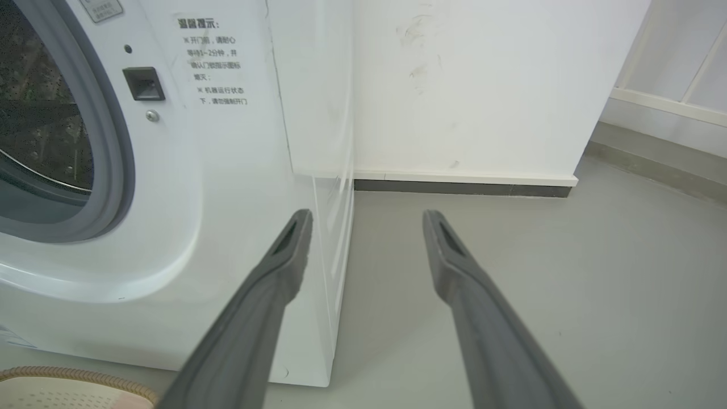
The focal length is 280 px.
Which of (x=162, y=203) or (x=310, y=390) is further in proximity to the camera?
(x=310, y=390)

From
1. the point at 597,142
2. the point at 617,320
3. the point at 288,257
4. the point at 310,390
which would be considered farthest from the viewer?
the point at 597,142

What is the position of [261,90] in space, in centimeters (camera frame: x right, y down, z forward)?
(-5.9, -6.6, 16.6)

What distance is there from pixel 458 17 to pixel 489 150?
356mm

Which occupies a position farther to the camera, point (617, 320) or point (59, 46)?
point (617, 320)

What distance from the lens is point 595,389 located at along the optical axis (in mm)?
449

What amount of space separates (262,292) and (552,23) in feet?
2.661

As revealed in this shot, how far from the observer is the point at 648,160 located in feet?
3.154

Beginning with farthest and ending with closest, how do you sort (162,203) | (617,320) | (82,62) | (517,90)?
(517,90)
(617,320)
(162,203)
(82,62)

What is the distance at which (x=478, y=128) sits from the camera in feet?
2.517

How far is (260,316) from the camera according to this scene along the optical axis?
6.9 centimetres

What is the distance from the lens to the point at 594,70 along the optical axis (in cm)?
64.6

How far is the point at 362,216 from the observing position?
838 millimetres

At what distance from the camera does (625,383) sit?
453mm

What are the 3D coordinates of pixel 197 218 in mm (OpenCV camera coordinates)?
(-139, 14, 236)

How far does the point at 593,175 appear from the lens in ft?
3.237

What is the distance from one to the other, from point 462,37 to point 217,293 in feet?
2.320

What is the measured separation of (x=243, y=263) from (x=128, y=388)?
25.1 centimetres

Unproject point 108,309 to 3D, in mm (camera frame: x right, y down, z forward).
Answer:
(-315, 135, 336)

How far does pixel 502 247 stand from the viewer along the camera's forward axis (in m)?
0.721

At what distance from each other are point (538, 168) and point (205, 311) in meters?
0.891

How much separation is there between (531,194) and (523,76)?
374mm

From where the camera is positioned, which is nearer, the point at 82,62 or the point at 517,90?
the point at 82,62
